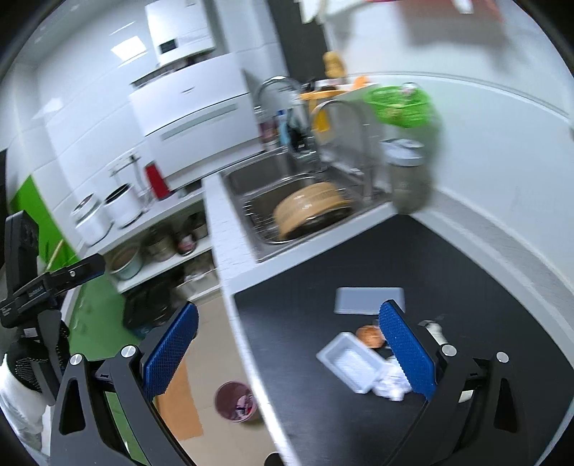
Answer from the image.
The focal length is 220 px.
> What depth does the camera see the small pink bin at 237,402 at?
~89.8 centimetres.
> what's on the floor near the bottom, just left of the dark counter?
a small pinkish bin
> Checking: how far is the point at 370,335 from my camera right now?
~28.6 centimetres.
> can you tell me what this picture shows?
a narrow kitchen seen from above, with a metal sink, a dark countertop holding a few small items, and a black gripper with blue pads in the foreground.
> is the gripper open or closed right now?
open
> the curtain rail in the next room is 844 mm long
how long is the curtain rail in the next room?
844 mm
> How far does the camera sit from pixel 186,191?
~109.9 centimetres.
